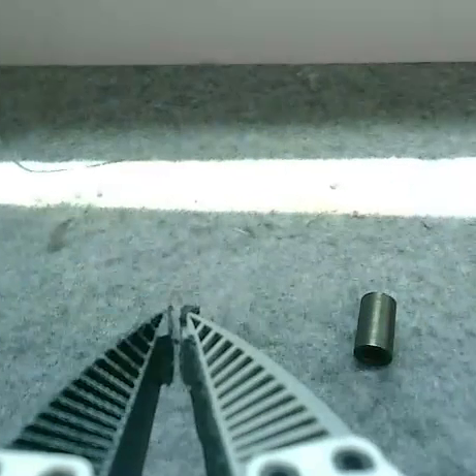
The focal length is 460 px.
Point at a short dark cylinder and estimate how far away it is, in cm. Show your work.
Position in the image: (377, 320)
Endpoints: (372, 365), (379, 292)
Size in pixels = sqrt((379 - 372)^2 + (365 - 292)^2) = 73 px
Real size: about 3.7 cm
Distance = focal length * real size / size in pixels = 460 * 3.7 / 73 = 23.3 cm
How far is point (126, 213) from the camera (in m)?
0.300
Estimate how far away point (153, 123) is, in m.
0.369
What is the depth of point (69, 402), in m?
0.086
